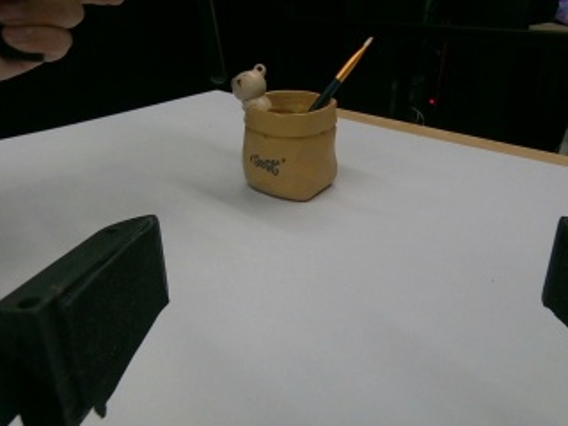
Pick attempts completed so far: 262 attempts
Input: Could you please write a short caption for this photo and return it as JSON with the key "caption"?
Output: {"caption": "A tan sack-shaped pot with a small bear figure on its rim, standing on a white table"}
Input: Find the depth of the holder at (290, 144). Round it.
Output: roughly 31 centimeters
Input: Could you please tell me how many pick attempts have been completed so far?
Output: 262 attempts
Input: Compute the depth of the point at (286, 199) in camera coordinates. Round it.
Output: roughly 34 centimeters
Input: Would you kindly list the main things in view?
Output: Tan pot, bear figure, brush or pen, white table, gripper jaws, part of a hand
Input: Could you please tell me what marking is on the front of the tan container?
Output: Dark, stylised lettering
